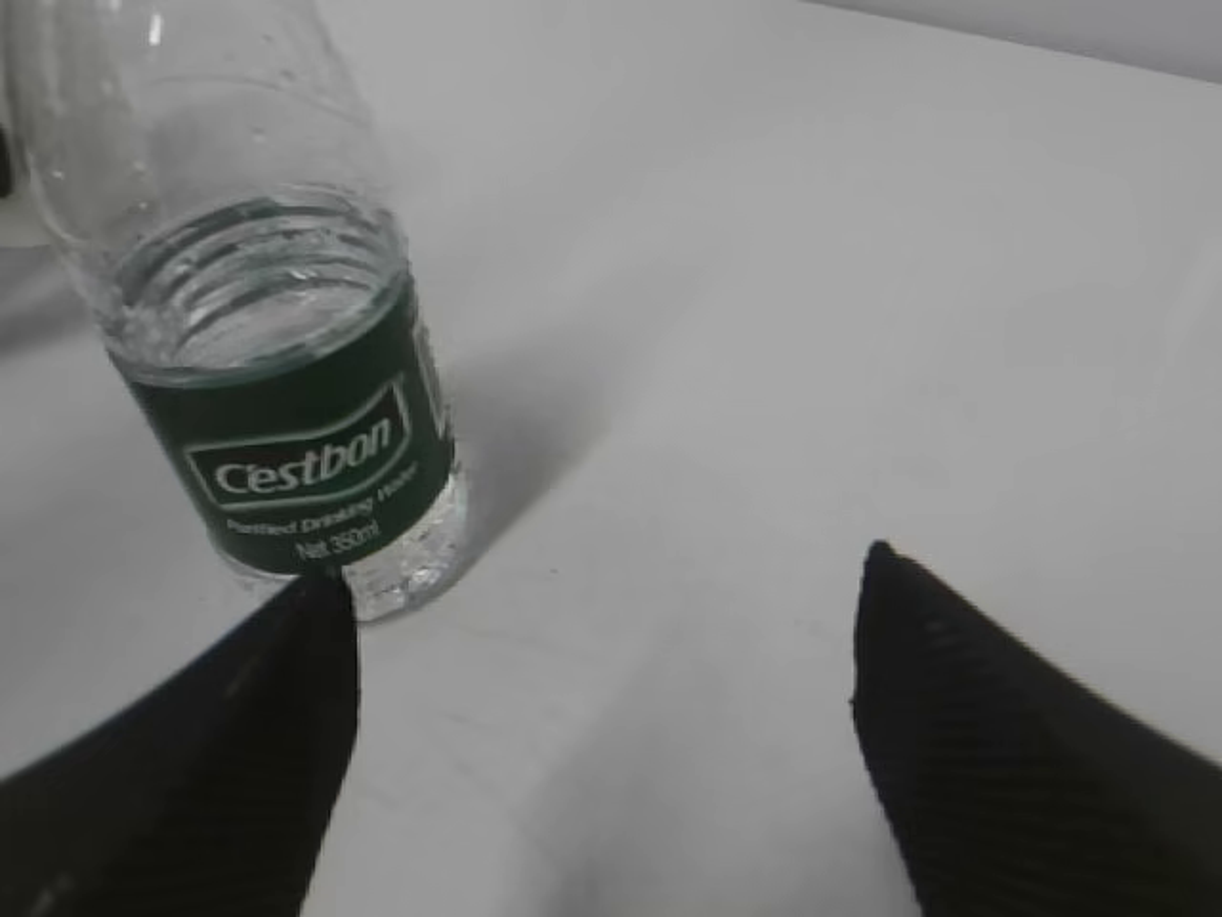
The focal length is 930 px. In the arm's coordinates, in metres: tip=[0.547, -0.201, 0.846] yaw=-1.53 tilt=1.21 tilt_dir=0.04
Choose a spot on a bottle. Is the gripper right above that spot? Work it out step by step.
Bottle: at (256, 295)
Going straight down, the gripper lands at: (605, 867)
Error right in the image ≈ -0.063 m
Error up in the image ≈ 0.074 m
Image right, in the arm's axes = (cos(yaw), sin(yaw)) = (cos(-1.53), sin(-1.53)) = (0.041, -0.999)
Image up, in the arm's axes = (-sin(yaw), cos(yaw)) = (0.999, 0.041)
Move = error right · image right + error up · image up = -0.063 · (0.041, -0.999) + 0.074 · (0.999, 0.041) = (0.071, 0.066) m
Goal = tip + move = (0.547, -0.201) + (0.071, 0.066) = (0.618, -0.135) m
Distance to move = √(0.071² + 0.066²) = 0.097 m
Lined up (within 0.02 m)? 0.097 ≥ 0.02, so no
